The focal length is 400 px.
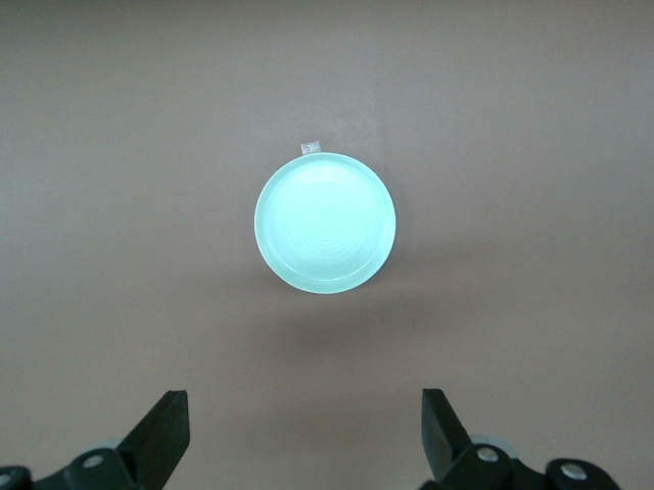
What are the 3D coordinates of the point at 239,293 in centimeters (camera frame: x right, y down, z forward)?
(-12.6, 6.2, 55.3)

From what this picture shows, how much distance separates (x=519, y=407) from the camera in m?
0.56

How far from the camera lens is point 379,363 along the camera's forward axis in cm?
56.2

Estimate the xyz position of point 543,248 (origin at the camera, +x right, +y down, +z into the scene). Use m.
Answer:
(0.286, -0.001, 0.530)

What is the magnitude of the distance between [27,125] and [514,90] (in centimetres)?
64.1

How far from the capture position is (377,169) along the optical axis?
0.52 meters

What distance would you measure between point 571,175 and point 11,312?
0.80 meters

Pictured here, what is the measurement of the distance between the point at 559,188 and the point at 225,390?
540 mm

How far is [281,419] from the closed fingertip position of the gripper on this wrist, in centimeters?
45.9

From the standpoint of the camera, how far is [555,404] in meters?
0.56

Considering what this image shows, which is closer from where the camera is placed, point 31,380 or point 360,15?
point 360,15

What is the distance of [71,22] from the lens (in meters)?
0.50

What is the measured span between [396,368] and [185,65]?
0.50m

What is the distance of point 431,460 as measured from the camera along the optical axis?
0.444ft

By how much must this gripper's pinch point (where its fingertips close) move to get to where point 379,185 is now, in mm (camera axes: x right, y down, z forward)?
(74, -145, 347)

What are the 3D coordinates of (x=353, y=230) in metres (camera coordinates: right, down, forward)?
(0.031, -0.026, 0.532)

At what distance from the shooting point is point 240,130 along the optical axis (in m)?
0.52

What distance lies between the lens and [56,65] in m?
0.51

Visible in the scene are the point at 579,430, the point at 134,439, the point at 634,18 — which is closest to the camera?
the point at 134,439

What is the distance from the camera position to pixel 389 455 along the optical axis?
1.911ft

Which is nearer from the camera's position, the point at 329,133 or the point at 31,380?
the point at 329,133

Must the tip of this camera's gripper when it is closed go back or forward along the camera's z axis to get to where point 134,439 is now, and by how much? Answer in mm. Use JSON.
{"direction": "back", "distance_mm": 48}

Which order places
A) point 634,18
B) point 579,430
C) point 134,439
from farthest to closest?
1. point 579,430
2. point 634,18
3. point 134,439

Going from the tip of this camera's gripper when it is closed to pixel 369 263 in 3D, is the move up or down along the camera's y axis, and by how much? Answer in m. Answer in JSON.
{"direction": "up", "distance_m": 0.043}

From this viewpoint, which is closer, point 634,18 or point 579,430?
point 634,18

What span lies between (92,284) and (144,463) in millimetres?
522

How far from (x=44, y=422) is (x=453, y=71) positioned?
76.6 cm
